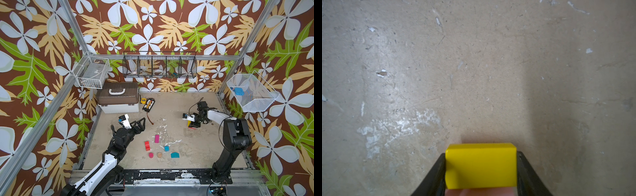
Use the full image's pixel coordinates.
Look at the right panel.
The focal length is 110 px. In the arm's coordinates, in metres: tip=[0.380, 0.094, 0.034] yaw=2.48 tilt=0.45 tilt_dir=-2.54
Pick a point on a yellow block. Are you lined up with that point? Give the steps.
Yellow block: at (480, 167)
Going straight down, the gripper lands at: (477, 160)
Offset right in the picture ≈ 0.001 m
Offset up in the picture ≈ 0.000 m
Picture right, in the arm's axes = (cos(yaw), sin(yaw)) = (cos(2.48), sin(2.48)) = (-0.789, 0.614)
Picture up, in the arm's axes = (-sin(yaw), cos(yaw)) = (-0.614, -0.789)
Move = offset right * picture right + offset up * picture up = 0.001 * (-0.789, 0.614) + 0.000 * (-0.614, -0.789) = (-0.001, 0.001) m
Goal = tip + move = (0.380, 0.094) + (-0.001, 0.001) = (0.379, 0.095) m
Distance to move = sqrt((-0.001)^2 + 0.001^2) = 0.001 m
Lined up (within 0.02 m)? 0.001 < 0.02, so yes
